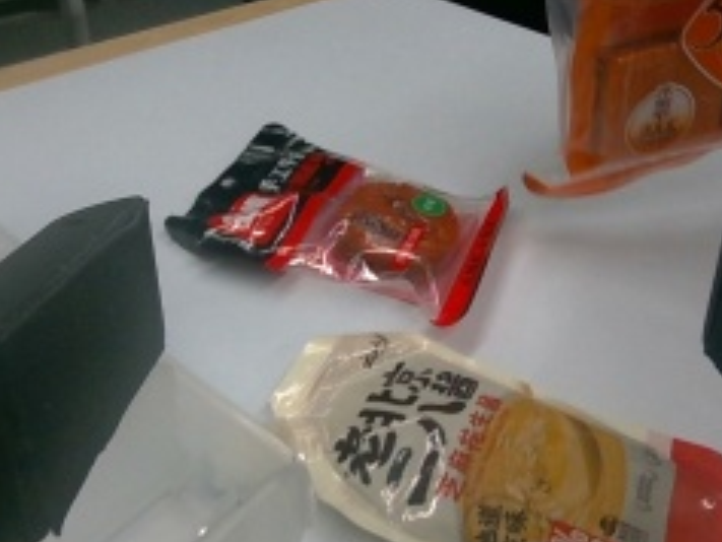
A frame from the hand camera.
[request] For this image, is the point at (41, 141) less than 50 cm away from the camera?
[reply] yep
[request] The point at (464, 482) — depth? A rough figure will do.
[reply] 22 cm
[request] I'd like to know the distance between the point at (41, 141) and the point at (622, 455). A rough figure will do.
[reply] 35 cm
